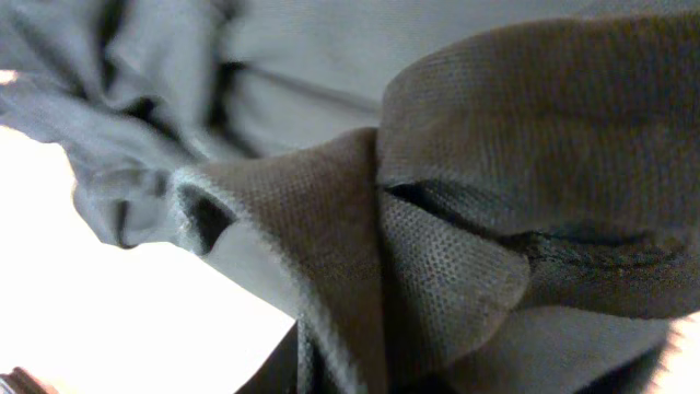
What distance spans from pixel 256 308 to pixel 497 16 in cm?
20.8

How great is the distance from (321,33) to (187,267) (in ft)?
0.62

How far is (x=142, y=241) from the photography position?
0.24 metres

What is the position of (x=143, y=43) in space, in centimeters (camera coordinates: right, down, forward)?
(-10.5, -7.9, 18.3)

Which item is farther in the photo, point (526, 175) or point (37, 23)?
point (37, 23)

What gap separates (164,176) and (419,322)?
0.19 m

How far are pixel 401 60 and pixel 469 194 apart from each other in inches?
3.77

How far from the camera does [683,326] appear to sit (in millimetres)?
130

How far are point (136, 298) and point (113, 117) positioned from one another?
0.17 meters

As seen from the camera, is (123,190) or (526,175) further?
(123,190)

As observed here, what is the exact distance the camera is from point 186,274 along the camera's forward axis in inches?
10.23

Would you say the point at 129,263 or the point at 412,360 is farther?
the point at 129,263

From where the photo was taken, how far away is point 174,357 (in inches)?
11.26

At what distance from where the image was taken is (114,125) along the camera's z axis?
201 mm

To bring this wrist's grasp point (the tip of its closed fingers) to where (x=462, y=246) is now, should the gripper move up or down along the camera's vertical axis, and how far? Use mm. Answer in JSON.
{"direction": "up", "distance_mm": 25}

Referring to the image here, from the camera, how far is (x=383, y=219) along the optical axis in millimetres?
77

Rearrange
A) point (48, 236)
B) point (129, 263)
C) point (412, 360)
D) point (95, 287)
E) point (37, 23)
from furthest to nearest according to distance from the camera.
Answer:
point (48, 236)
point (95, 287)
point (129, 263)
point (37, 23)
point (412, 360)

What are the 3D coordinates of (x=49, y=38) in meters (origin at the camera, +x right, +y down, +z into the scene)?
(-0.153, -0.081, 0.181)

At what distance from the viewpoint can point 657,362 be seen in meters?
0.13

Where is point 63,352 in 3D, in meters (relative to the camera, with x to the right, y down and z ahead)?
(-0.310, 0.173, 0.385)

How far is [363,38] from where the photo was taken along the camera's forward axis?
153 mm

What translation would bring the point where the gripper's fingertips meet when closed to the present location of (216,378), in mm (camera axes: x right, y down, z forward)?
(-98, 103, 170)

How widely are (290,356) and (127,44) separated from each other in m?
0.19

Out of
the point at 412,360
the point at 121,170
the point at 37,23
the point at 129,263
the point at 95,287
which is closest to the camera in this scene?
the point at 412,360

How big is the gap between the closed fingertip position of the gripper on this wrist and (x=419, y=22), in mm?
121

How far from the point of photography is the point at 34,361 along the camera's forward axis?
42.6 cm

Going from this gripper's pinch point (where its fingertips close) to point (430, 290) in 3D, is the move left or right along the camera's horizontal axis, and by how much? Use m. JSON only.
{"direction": "right", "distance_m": 0.017}
